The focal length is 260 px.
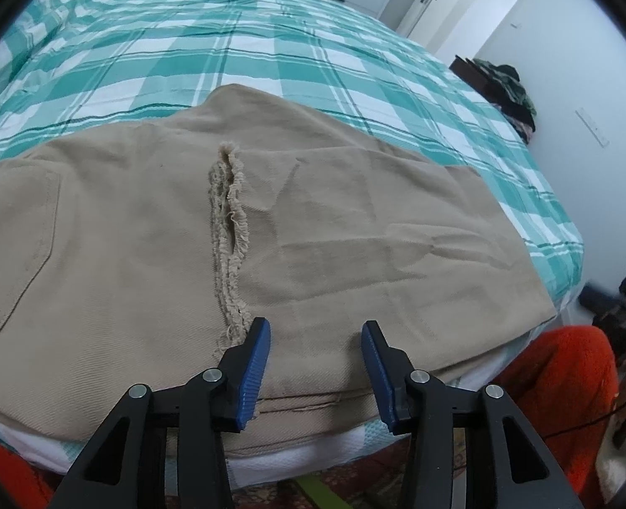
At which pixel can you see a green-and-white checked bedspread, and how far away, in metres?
(275,67), 0.289 metres

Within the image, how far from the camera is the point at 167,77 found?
0.22m

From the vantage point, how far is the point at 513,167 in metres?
0.46

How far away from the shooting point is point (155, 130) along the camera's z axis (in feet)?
0.51

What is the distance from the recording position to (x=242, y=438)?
0.09 metres

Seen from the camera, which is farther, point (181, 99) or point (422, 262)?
point (181, 99)

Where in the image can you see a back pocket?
(19, 251)

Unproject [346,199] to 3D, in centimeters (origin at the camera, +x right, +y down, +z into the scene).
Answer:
(2.2, -3.6, 16.6)

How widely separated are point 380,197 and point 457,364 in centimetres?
12.6

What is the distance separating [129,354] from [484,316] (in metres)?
0.22

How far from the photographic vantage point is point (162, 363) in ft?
0.31

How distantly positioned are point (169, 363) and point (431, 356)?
13.8cm

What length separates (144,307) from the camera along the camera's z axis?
0.10 meters

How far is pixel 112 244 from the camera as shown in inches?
4.16

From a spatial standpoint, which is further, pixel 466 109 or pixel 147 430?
pixel 466 109

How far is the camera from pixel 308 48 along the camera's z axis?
356mm

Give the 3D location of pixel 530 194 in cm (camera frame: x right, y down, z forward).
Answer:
(49.1, -13.8, 42.0)

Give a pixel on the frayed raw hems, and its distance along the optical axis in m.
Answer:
[229,235], 0.132 m

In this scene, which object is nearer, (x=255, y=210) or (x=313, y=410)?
(x=313, y=410)

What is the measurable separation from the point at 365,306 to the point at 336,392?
4.9cm
